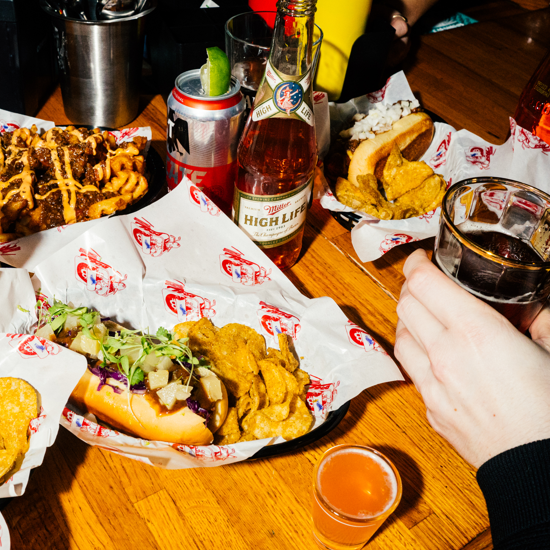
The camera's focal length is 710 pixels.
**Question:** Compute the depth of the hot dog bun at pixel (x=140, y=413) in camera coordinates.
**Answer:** Approximately 45.4 cm.

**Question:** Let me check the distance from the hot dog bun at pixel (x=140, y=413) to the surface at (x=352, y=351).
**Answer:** About 15.2 cm.

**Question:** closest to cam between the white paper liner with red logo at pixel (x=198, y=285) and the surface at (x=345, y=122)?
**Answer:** The white paper liner with red logo at pixel (x=198, y=285) is in front.

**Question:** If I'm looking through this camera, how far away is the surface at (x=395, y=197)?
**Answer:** The surface at (x=395, y=197) sits about 66.3 cm away.

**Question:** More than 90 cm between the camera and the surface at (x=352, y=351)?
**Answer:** no

